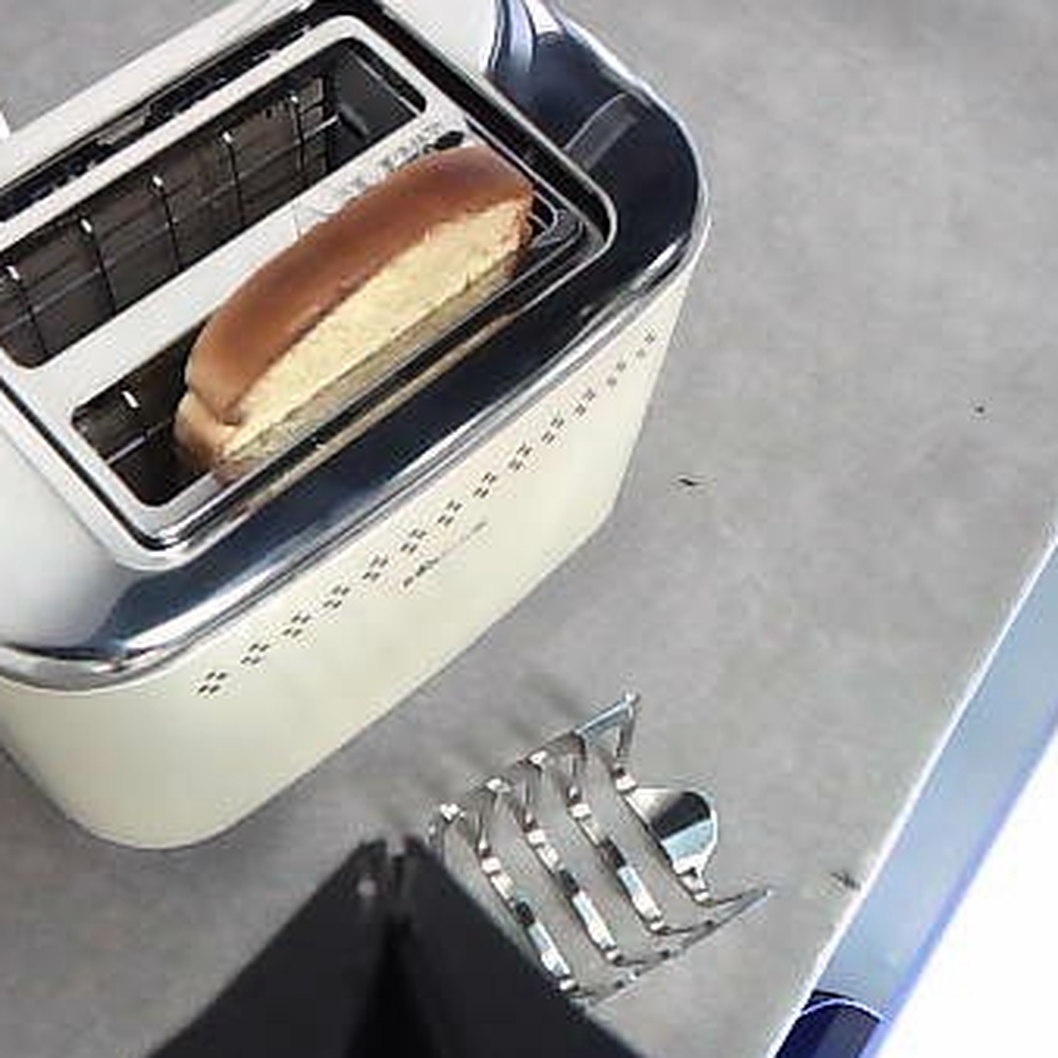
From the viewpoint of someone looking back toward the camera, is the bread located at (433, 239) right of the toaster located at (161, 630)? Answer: no
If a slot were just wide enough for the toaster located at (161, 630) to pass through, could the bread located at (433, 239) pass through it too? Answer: yes
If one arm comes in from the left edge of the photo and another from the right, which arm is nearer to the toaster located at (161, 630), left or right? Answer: left
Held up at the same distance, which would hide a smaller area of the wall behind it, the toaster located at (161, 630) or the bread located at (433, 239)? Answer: the bread
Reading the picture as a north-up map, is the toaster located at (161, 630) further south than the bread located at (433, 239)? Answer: yes
